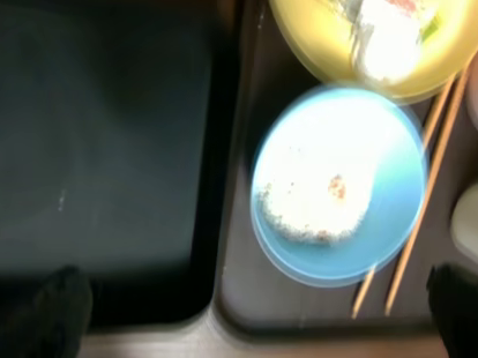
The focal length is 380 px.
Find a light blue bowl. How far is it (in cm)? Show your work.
Position in the image: (335, 265)
Edge pixels: (254, 173), (423, 202)
Size in the image = √((423 − 254)² + (202 − 173)²) = 171 px
True size ≈ 12.3 cm
Depth = focal length × true size ÷ size in the image = 380 × 12.3 ÷ 171 = 27.3 cm
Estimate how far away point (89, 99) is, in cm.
22.4
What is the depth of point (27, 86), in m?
0.214
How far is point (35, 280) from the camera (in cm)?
22.9
